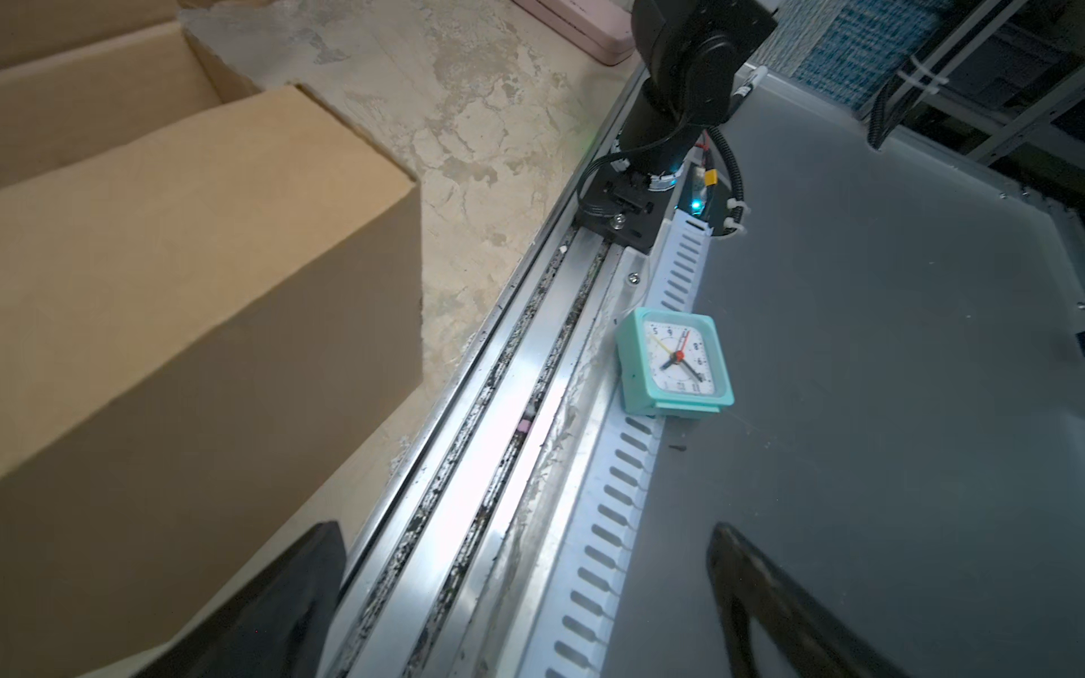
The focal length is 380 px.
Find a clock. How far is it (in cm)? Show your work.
Location: (676, 379)
Endpoints: (668, 311), (681, 416)
Span in the image = sqrt((681 - 668)^2 + (416 - 311)^2) = 106 px
Physical span: about 6.4 cm
Distance = focal length * physical span / span in the image = 380 * 6.4 / 106 = 22.9 cm
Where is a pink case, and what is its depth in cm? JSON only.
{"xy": [593, 22], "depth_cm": 42.7}
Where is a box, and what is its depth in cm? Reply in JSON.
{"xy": [212, 231], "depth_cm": 8.6}
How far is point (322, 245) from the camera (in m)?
0.09
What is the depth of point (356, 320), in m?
0.12
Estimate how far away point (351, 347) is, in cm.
13.0
